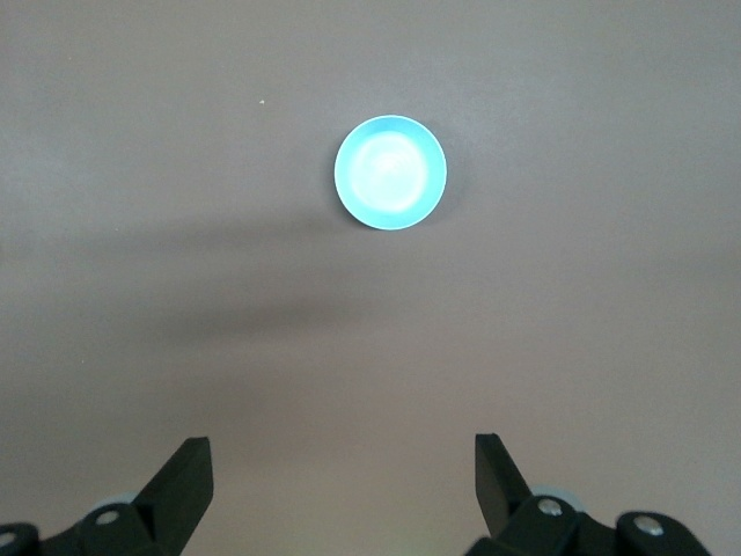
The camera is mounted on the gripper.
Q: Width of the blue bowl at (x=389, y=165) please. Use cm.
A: 12.3 centimeters
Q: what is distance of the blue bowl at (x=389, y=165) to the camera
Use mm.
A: 514 millimeters
